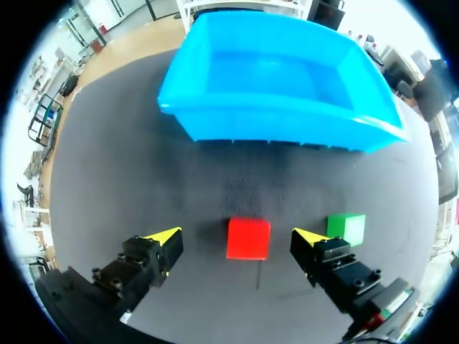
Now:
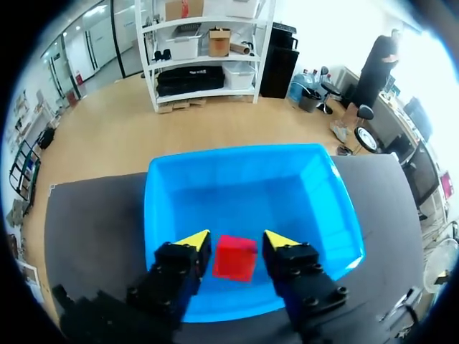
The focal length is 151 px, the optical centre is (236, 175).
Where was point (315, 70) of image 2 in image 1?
[361, 35]
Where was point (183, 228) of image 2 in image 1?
[219, 76]
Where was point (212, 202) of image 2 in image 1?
[252, 62]
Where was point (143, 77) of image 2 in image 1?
[177, 17]
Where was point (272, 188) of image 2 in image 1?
[311, 69]
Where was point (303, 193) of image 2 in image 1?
[340, 84]
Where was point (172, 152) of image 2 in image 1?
hidden
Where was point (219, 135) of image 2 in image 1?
hidden
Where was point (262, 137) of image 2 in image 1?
hidden
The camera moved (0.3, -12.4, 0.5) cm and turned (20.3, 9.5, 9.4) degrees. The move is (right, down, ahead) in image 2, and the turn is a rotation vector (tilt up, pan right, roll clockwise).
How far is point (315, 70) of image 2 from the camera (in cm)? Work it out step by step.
In image 1: (361, 35)
Lens distortion: too large to triangulate
Depth by eye ≈ 140.4 cm
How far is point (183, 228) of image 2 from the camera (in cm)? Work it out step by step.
In image 1: (219, 76)
Lens distortion: too large to triangulate
Depth by eye ≈ 17.9 cm
